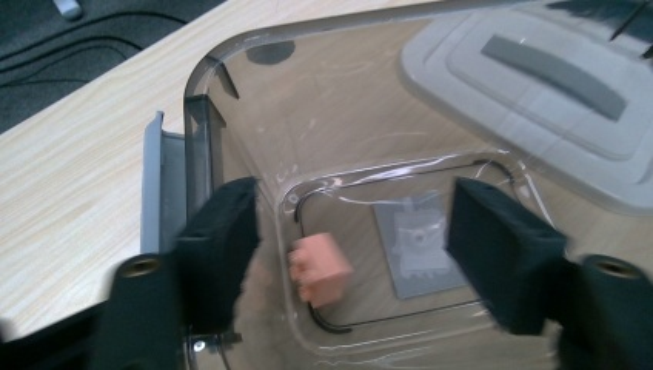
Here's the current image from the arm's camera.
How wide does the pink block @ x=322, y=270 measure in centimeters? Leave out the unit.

3.4

